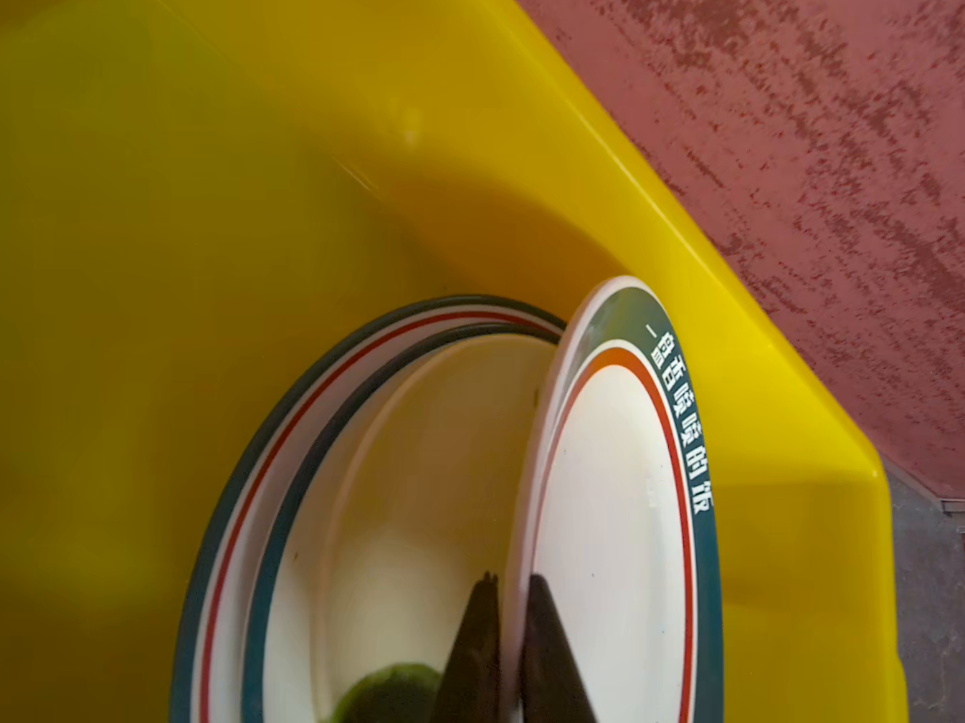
### Which direction, right or left, would a camera pan that heads away from the yellow plastic bin @ (193, 130)?
Right.

### Moving the yellow plastic bin @ (193, 130) which way, left or right, would make it less off-centre in the picture?
Right.

